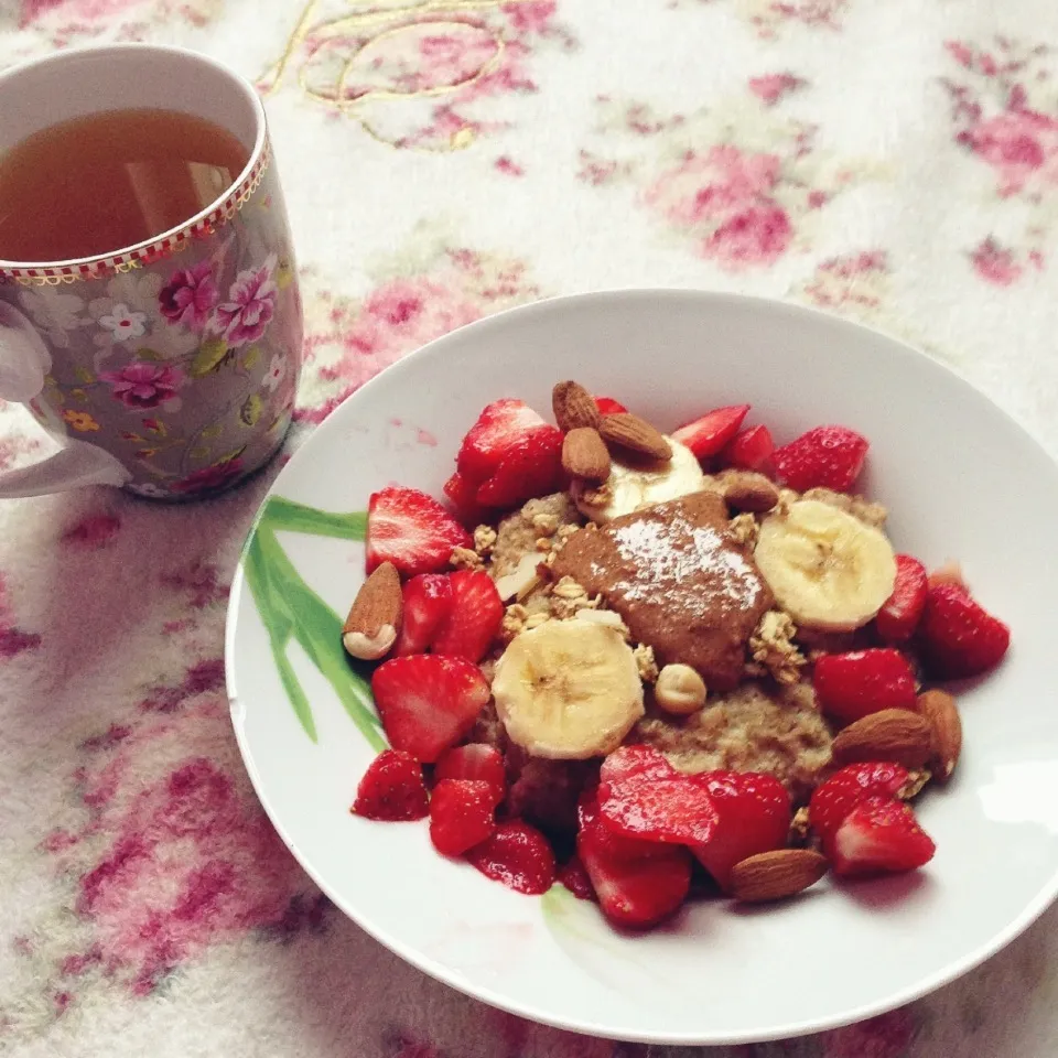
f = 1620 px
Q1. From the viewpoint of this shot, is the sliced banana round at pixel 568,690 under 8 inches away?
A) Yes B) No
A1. B)

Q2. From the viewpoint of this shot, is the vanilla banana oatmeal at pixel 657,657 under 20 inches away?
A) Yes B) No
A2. A)

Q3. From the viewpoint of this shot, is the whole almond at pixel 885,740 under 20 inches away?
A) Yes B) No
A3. A)

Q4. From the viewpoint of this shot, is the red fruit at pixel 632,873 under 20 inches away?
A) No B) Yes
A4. B)

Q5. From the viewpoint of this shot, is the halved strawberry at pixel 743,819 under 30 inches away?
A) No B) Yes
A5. B)

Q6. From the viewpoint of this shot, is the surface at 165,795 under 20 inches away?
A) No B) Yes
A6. B)

